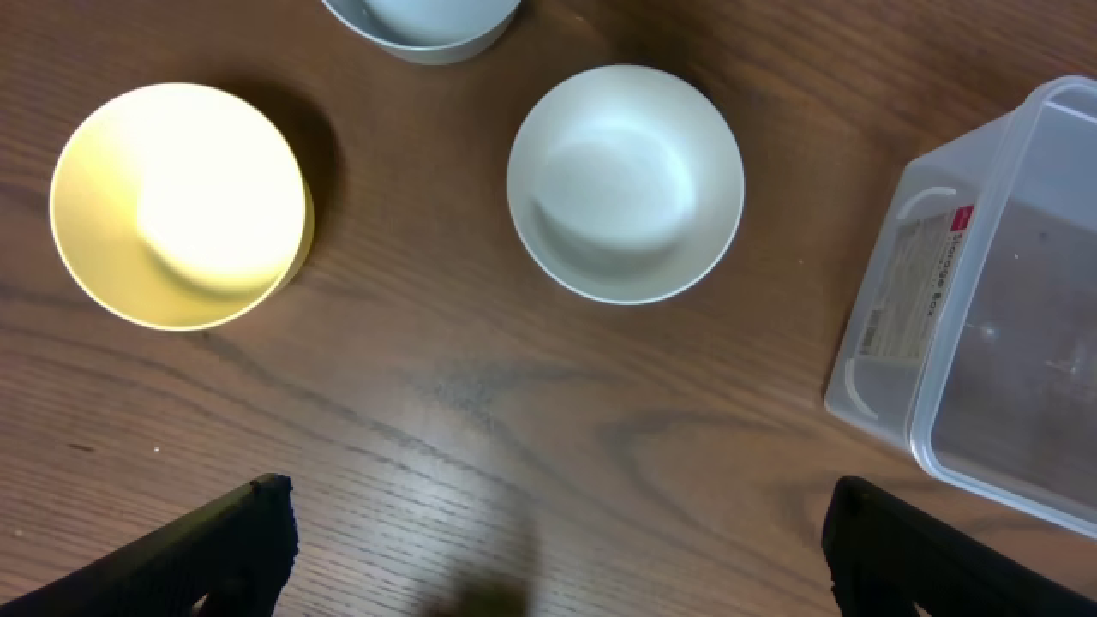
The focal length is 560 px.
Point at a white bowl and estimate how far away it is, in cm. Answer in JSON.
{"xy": [626, 161], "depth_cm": 32.1}
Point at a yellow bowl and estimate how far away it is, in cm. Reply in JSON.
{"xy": [180, 204], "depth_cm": 30.6}
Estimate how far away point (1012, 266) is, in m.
0.335
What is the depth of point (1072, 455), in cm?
33.8
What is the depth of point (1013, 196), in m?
0.335
